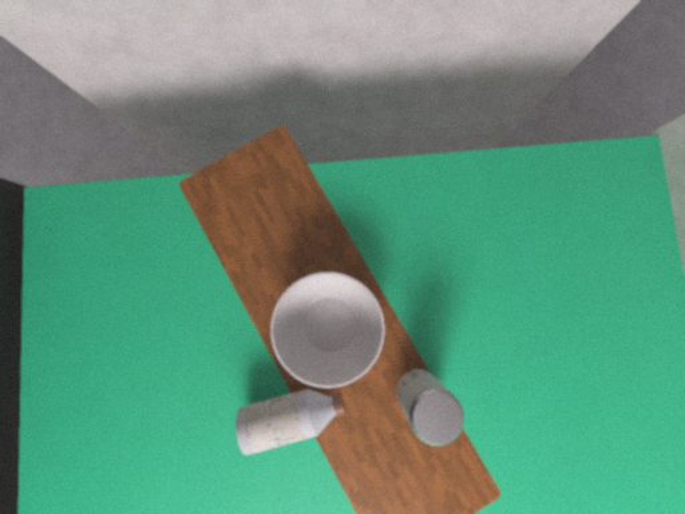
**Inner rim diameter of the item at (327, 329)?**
15 centimeters

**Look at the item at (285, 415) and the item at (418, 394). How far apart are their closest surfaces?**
8 centimeters

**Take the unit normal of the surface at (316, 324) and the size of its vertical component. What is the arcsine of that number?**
90°

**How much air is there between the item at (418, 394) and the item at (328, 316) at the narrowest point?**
6 centimeters

